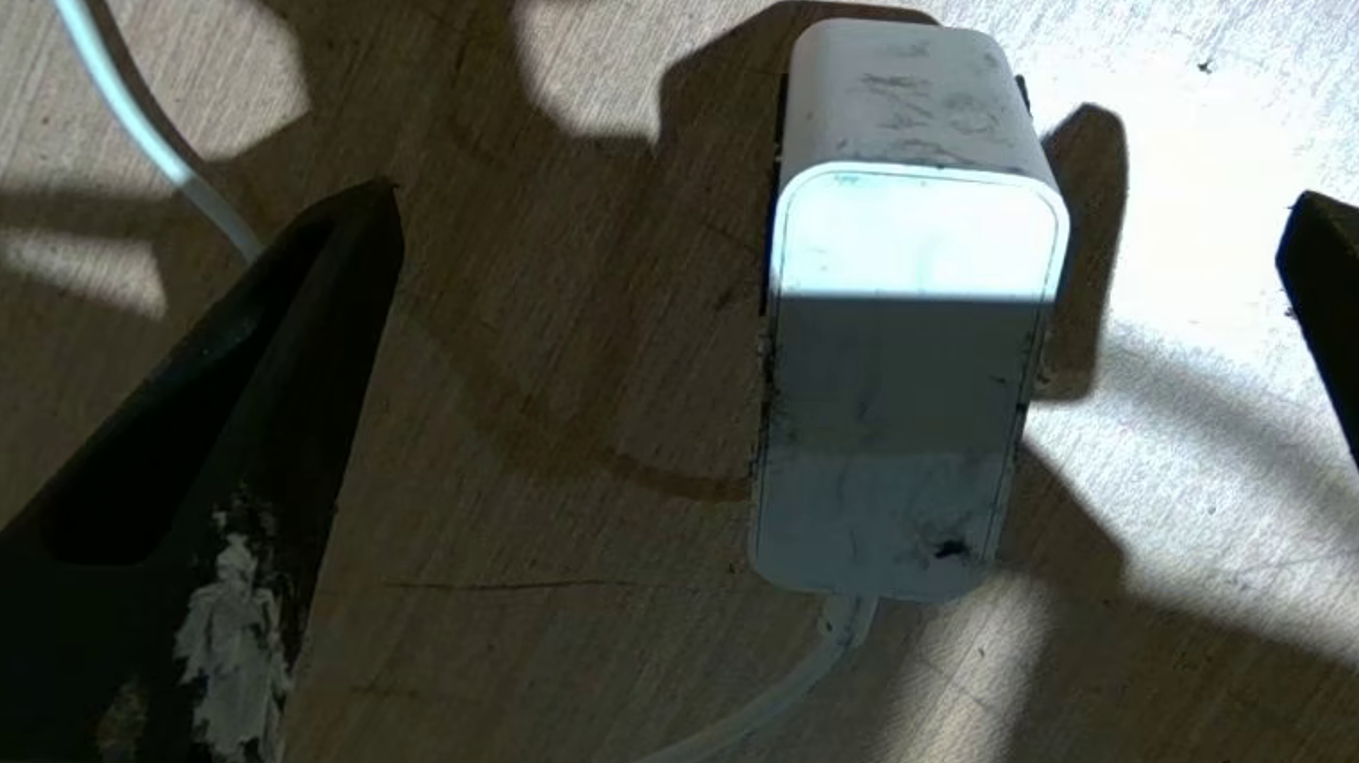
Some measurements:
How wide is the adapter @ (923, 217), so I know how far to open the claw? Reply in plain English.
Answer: The adapter @ (923, 217) measures 1.0 inches across.
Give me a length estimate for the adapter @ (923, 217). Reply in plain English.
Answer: Based on the photo, the length of the adapter @ (923, 217) is estimated at 2.5 inches.
